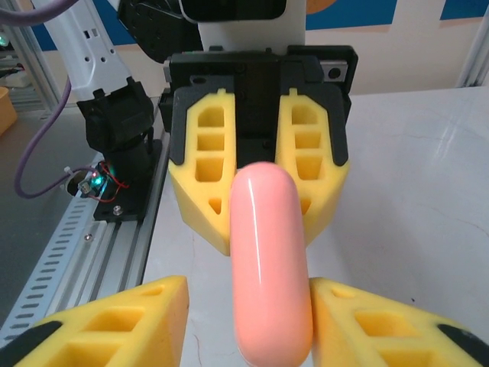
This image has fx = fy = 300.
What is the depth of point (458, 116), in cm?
58.0
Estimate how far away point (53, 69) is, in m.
0.672
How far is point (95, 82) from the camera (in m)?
0.355
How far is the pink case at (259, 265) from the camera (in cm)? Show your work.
Real span ≈ 1.9 cm
Endpoints: (232, 267), (306, 263)
Span in pixels = √((306 - 232)² + (267 - 263)²) = 74 px
Depth = focal length · real span / span in pixels = 300 · 1.9 / 74 = 7.7 cm
